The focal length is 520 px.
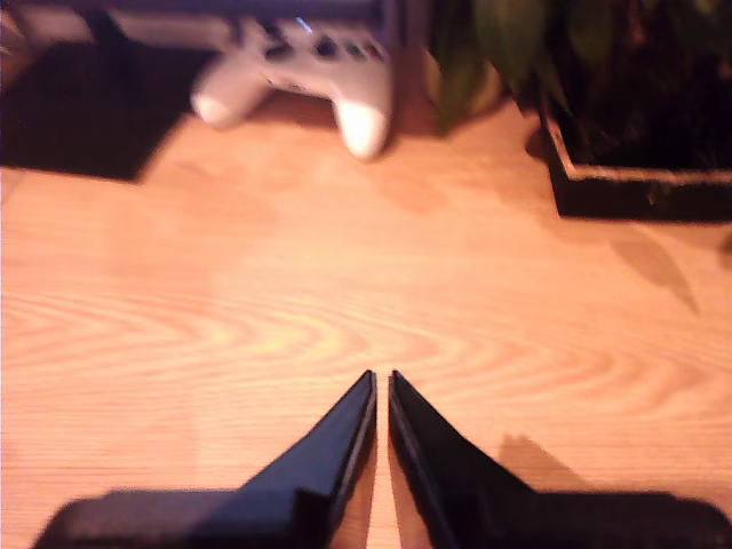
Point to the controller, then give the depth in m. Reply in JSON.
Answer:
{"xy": [303, 74], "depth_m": 0.401}

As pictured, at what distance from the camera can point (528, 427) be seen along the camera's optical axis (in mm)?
264

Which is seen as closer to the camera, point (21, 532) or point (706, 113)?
point (21, 532)

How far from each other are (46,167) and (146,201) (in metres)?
0.096

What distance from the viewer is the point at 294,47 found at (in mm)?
415

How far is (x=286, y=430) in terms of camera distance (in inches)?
10.58

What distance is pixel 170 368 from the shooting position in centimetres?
29.5

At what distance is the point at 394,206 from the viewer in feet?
1.209

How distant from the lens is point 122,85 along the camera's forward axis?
472mm

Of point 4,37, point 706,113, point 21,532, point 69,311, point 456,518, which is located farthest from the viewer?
point 4,37

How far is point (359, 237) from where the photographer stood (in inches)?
13.86

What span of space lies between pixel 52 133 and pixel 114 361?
9.62 inches

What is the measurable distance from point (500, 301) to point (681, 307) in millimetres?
103

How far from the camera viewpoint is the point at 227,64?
427mm

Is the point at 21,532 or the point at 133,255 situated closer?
the point at 21,532

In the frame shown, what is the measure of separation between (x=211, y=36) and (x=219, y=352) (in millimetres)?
340

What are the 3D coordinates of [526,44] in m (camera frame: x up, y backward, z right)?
(0.127, -0.288, 0.085)

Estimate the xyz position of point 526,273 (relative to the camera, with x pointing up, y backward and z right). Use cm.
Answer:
(0.0, -32.5, 9.6)
